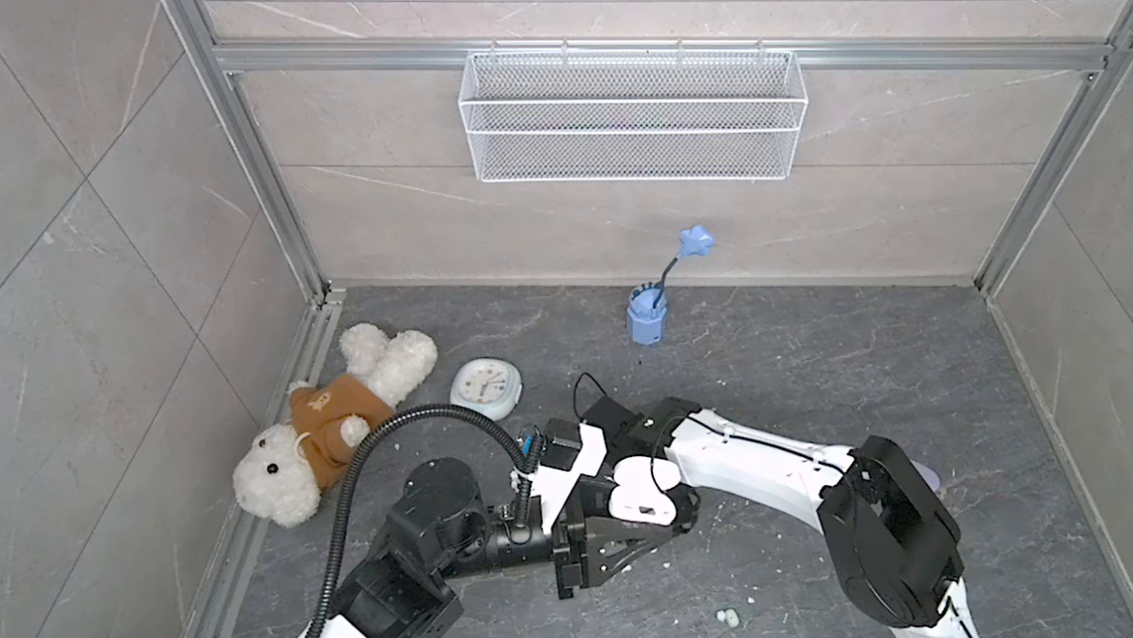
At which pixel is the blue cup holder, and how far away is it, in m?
(647, 313), 1.094 m
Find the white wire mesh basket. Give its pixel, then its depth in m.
(729, 125), 0.899 m
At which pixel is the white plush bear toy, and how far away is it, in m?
(386, 369), 0.979 m
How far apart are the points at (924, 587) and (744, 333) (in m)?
0.656
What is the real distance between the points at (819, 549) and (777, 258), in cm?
50.8
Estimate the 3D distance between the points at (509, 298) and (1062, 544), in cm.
89.6
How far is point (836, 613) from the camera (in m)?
0.874
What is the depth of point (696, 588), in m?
0.896
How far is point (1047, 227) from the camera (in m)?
1.130
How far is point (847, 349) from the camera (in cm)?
114.7
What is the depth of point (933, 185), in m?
1.127
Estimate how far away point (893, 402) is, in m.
1.083
